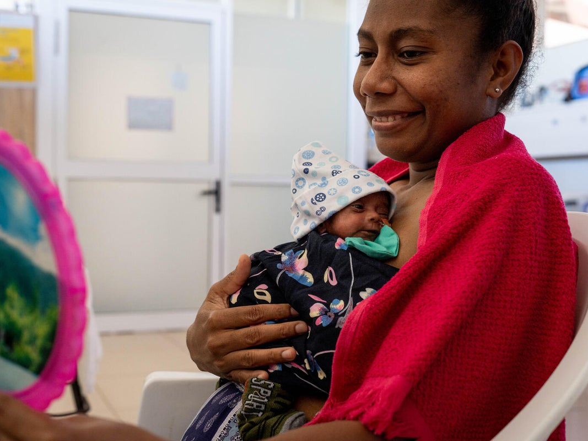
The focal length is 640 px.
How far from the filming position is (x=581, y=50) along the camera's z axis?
4539mm

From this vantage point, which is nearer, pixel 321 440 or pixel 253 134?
pixel 321 440

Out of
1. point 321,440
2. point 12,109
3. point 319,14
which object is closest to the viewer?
point 321,440

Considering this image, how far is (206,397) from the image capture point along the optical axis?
3.65ft

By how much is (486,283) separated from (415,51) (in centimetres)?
35

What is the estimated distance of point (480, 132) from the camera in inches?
34.3

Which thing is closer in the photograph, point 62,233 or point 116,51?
point 62,233

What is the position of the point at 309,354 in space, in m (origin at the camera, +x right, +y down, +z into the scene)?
(0.02, 0.18, 0.87)

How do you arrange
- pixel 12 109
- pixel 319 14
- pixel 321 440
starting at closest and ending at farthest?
pixel 321 440, pixel 12 109, pixel 319 14

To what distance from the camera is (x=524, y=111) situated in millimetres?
4860

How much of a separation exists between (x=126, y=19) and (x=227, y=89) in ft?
2.78

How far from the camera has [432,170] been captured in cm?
101

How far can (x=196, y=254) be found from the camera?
4787 mm

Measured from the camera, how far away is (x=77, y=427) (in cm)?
49

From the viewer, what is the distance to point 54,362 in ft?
1.68

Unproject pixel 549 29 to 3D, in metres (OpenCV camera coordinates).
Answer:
(1.91, -1.43, 4.81)

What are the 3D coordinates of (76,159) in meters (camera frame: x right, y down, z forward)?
(-1.49, -0.42, 4.42)

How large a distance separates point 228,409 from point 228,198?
387cm

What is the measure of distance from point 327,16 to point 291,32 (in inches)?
15.1

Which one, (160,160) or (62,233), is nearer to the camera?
(62,233)

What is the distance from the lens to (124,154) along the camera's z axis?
180 inches

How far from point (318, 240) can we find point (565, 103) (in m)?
4.08

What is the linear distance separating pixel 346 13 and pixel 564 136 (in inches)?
76.4
